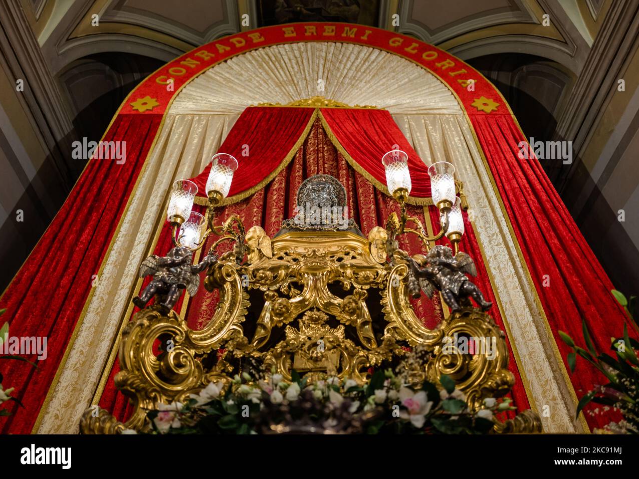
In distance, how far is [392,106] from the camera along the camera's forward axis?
475cm

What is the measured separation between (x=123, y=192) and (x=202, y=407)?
2.41 m

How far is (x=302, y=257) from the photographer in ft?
9.22

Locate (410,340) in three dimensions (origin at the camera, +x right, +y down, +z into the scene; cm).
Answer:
(38, 42, 247)

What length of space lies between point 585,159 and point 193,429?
3.95 meters

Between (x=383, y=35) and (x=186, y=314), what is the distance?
3466 mm

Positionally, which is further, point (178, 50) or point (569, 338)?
point (178, 50)

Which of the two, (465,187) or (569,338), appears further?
(465,187)

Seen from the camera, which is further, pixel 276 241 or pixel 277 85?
pixel 277 85

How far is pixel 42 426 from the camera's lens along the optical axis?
263 centimetres

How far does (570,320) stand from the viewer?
302cm

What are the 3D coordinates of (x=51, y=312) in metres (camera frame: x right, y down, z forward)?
(-1.39, 0.38, 3.07)

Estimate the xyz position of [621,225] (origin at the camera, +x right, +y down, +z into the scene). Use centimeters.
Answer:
(205, -9, 401)

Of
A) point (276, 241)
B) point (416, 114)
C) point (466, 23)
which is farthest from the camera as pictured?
point (466, 23)

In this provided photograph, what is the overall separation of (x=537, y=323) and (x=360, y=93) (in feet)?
8.43

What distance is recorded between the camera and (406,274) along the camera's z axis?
2634 mm

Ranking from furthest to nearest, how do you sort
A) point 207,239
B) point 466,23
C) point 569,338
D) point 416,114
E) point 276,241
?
point 466,23 > point 416,114 > point 207,239 > point 276,241 > point 569,338

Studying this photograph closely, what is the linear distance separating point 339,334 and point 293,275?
0.38 meters

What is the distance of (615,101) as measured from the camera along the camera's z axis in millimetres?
4290

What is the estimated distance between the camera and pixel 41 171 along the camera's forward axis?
15.5ft

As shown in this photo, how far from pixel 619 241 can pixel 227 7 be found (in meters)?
4.10

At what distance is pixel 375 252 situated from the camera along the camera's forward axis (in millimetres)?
2884

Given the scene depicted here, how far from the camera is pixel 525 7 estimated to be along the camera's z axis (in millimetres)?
5362
